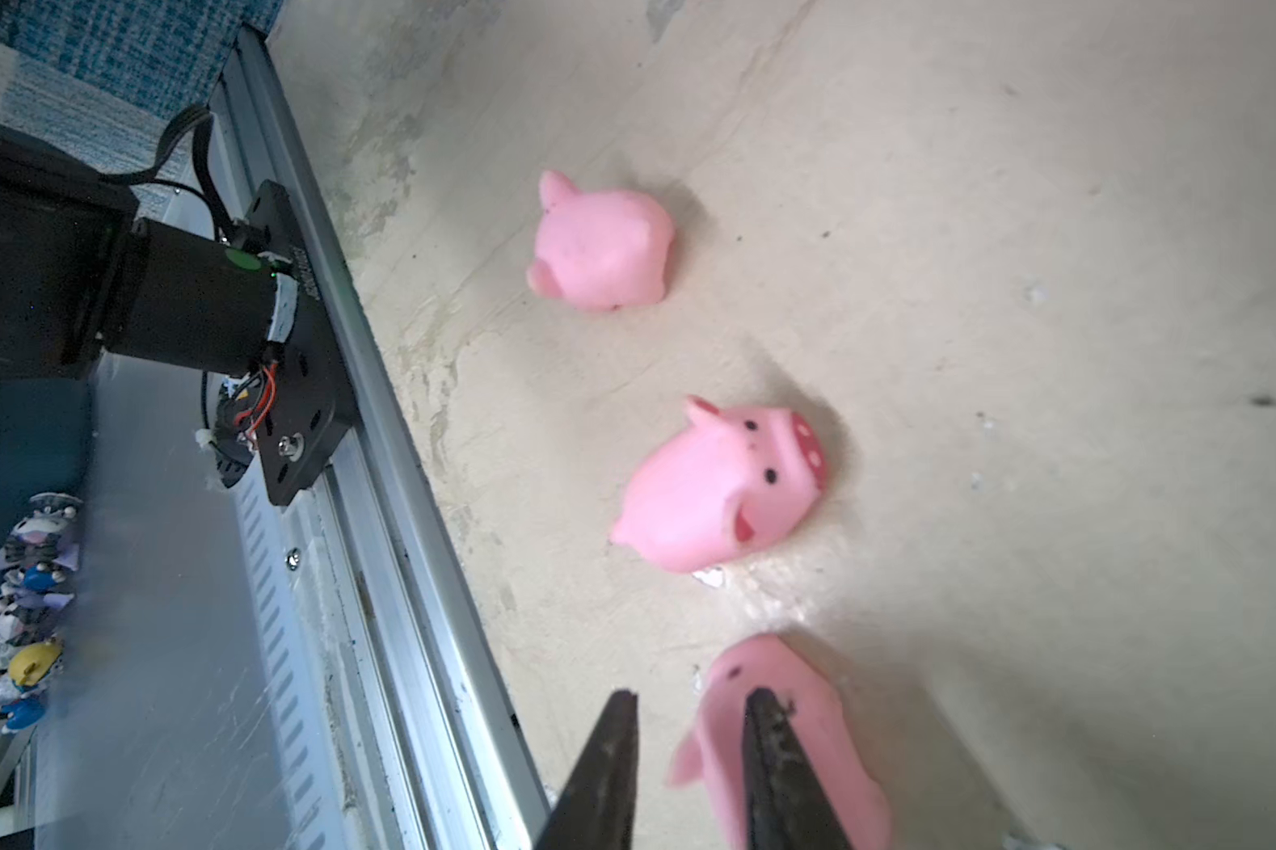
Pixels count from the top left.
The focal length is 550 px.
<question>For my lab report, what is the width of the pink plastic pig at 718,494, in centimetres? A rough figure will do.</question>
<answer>That'd be about 3 cm.</answer>
